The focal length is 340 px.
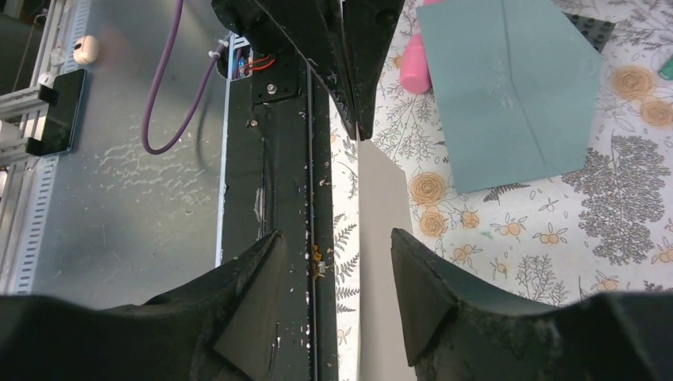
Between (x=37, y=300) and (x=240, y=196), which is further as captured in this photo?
(x=240, y=196)

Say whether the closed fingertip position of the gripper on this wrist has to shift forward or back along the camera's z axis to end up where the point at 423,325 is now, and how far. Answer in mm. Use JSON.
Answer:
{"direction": "back", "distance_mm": 59}

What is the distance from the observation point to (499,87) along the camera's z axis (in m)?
0.37

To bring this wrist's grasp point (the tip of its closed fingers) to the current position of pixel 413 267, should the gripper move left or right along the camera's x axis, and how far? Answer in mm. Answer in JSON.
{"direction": "right", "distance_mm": 23}

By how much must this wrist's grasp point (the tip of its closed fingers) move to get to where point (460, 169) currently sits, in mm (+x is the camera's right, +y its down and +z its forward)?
(133, -46, 226)

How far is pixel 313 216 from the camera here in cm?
43.0

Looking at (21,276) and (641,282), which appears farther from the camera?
(21,276)

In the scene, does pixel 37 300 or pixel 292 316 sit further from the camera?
pixel 292 316

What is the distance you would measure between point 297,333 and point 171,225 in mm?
237

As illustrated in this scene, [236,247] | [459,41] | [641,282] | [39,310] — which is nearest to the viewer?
[39,310]

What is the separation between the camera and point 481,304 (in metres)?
0.07

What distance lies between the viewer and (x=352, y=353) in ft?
1.21

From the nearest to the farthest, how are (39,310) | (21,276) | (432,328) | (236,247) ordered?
(39,310) → (432,328) → (236,247) → (21,276)

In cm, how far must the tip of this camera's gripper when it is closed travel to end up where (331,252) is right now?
27.0

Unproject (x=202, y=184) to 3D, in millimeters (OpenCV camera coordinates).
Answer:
(-193, -14, 483)

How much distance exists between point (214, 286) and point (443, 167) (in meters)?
0.35

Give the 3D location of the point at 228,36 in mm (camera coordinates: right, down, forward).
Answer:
(-177, -253, 546)

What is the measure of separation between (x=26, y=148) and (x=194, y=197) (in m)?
0.36

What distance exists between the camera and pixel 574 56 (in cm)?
35.4

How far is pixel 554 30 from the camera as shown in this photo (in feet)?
1.19

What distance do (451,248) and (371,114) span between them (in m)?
0.25

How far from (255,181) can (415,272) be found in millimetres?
382

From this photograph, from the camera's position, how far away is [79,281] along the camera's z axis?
0.50 m

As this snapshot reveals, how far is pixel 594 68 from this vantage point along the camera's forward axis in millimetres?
346

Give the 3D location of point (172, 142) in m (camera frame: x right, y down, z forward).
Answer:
(-0.238, -0.074, 0.486)

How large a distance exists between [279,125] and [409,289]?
397 millimetres

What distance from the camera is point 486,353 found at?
5.2 cm
